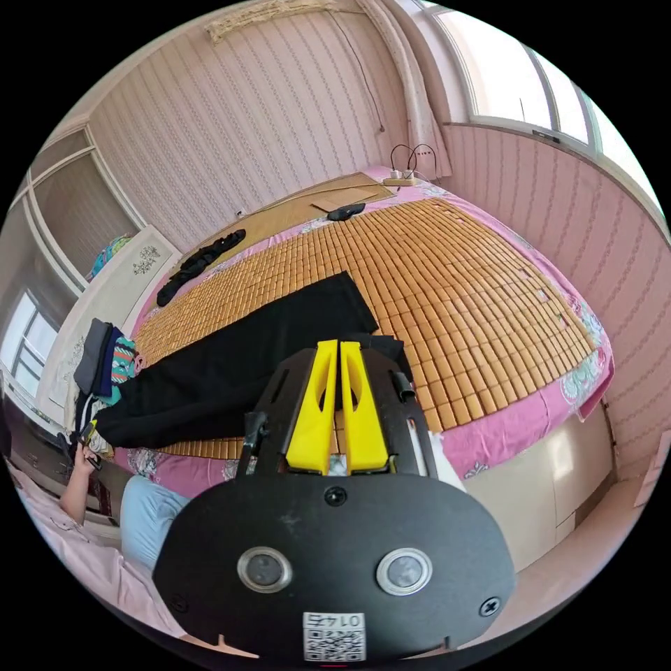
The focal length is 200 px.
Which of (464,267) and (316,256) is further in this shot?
(316,256)

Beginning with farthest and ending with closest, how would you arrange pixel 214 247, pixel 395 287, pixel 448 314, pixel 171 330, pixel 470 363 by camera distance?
pixel 214 247 > pixel 171 330 > pixel 395 287 > pixel 448 314 > pixel 470 363

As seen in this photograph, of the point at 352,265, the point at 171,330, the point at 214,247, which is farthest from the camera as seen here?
the point at 214,247

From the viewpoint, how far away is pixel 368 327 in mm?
443

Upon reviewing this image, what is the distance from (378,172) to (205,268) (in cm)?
155.2

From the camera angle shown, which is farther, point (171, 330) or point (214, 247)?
point (214, 247)

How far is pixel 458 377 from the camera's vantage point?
32.4 centimetres

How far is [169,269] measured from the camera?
1.520 metres

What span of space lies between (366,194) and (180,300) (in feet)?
4.270

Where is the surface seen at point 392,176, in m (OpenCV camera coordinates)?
(0.347, -1.052, 0.953)

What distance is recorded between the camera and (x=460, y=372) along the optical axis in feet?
1.073

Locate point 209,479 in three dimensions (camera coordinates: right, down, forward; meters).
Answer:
(-0.312, 0.331, 0.344)

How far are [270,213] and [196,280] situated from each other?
0.785 meters

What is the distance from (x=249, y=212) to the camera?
1603 mm

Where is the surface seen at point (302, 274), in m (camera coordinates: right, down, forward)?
(-0.124, -0.240, 0.662)

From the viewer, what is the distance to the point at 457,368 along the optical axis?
1.092 feet

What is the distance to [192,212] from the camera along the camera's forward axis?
4.642 ft

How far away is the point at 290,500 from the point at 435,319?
17.34 inches

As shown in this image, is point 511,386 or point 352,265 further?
point 352,265

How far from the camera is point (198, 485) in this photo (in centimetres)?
33.8

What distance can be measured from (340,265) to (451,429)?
1.823ft

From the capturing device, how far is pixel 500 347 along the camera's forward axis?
323mm

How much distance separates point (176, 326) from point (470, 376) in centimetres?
118.0
